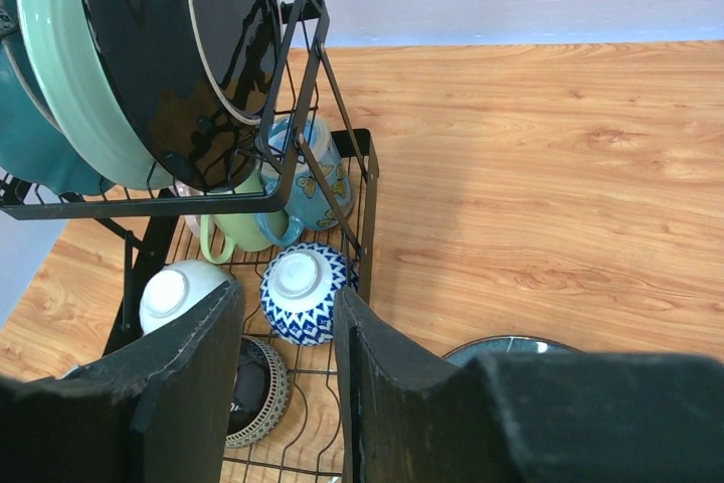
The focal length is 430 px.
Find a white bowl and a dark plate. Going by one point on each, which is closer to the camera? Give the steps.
White bowl: at (184, 282), depth ≈ 46.7 cm
Dark plate: at (187, 50), depth ≈ 22.8 cm
Depths: 22.8 < 46.7
Closer: dark plate
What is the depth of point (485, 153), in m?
0.524
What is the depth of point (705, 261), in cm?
39.4
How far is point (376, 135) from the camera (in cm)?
59.3
